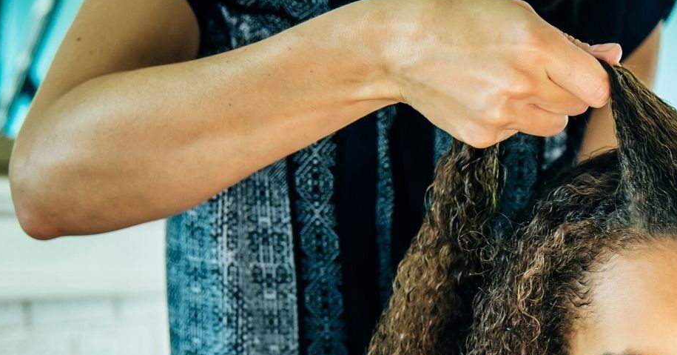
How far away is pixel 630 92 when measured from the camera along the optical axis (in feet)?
1.79

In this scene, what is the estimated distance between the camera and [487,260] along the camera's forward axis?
71 cm

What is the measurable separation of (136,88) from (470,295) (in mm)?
353

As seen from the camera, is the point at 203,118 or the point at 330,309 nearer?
the point at 203,118

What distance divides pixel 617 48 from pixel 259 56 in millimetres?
252

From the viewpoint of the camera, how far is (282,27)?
0.72 m

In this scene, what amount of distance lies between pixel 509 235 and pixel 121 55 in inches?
14.8

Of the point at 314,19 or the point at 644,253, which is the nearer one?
the point at 314,19

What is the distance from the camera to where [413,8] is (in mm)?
491

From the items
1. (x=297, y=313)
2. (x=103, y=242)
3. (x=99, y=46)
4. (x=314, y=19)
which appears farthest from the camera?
(x=103, y=242)

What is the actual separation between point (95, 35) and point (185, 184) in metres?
0.15

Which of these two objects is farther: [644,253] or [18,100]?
[18,100]

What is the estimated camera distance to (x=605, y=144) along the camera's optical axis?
72cm

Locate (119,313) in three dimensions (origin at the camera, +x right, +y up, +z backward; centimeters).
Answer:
(-37, -23, -134)

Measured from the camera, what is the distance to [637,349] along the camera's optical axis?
24.1 inches

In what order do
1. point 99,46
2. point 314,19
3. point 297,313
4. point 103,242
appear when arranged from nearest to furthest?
point 314,19, point 99,46, point 297,313, point 103,242

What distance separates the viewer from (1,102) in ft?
4.60

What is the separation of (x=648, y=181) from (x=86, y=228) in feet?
1.44

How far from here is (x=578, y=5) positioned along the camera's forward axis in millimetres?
782

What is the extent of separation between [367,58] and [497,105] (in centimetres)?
9

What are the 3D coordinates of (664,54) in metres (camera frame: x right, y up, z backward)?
(0.64, 0.24, -1.50)

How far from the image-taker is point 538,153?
77 centimetres

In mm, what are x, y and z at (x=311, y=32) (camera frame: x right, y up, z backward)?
(-18, 98, -526)
